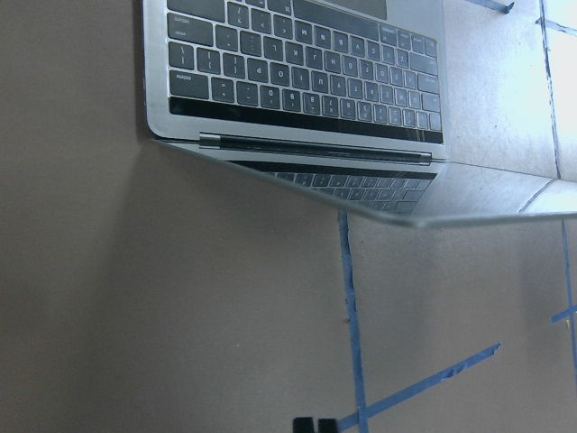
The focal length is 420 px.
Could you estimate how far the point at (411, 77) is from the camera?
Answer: About 40.3 cm
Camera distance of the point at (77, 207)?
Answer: About 24.4 cm
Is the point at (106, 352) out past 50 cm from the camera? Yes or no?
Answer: No
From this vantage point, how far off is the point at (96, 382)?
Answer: About 24.5 cm
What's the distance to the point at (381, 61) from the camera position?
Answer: About 38.2 cm
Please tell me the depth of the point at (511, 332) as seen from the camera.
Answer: About 49.1 cm
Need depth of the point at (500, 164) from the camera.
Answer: About 49.5 cm
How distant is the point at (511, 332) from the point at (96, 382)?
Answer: About 44.9 cm
